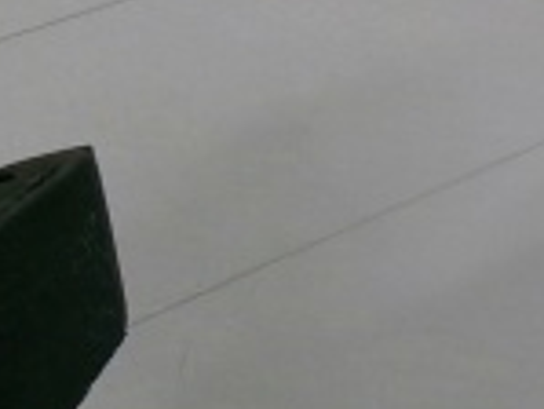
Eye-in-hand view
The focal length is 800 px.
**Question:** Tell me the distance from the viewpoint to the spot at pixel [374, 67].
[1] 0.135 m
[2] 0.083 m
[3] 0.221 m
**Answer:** 3

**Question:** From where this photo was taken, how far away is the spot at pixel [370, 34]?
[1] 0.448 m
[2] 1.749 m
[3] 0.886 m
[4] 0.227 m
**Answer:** 4

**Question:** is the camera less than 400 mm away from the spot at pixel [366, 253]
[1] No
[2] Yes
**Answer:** 2

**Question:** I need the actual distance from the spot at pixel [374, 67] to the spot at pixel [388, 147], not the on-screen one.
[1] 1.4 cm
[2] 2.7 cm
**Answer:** 2

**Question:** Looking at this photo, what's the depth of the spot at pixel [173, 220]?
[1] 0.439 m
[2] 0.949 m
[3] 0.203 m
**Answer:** 3

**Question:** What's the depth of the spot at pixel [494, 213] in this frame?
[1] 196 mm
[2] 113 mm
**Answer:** 1

